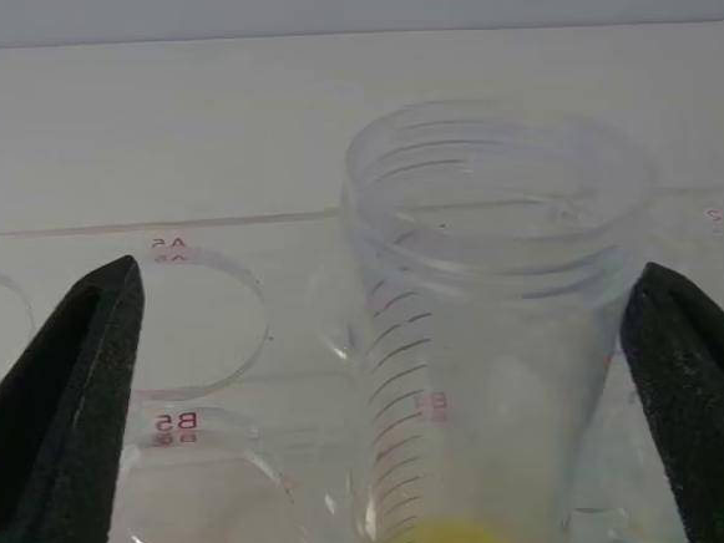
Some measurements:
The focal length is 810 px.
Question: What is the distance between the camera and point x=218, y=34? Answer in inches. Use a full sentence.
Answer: The distance from the camera to point x=218, y=34 is 11.6 inches.

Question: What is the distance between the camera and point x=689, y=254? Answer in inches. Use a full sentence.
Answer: The distance from the camera to point x=689, y=254 is 9.6 inches.

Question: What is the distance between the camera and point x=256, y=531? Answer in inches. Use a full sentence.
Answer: The distance from the camera to point x=256, y=531 is 6.8 inches.

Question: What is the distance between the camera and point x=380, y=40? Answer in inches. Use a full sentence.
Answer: The distance from the camera to point x=380, y=40 is 11.9 inches.

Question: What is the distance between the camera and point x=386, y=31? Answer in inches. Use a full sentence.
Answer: The distance from the camera to point x=386, y=31 is 12.0 inches.

